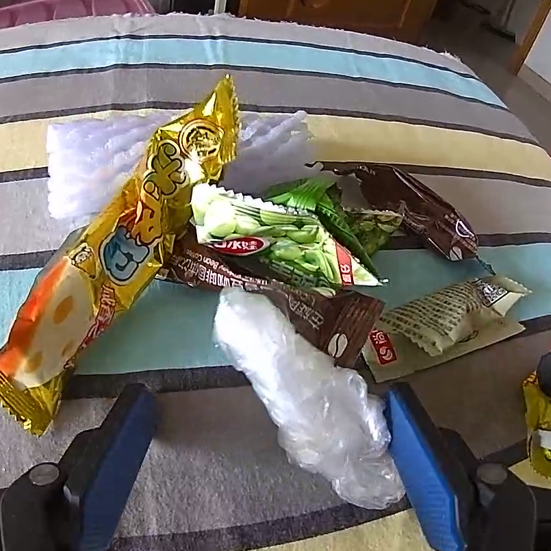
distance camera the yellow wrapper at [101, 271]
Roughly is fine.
~12 cm

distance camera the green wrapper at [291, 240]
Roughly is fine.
~13 cm

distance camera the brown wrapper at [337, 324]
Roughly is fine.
~13 cm

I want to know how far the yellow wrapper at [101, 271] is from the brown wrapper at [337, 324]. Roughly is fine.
~7 cm

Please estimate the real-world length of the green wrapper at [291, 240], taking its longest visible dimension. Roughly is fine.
~6 cm

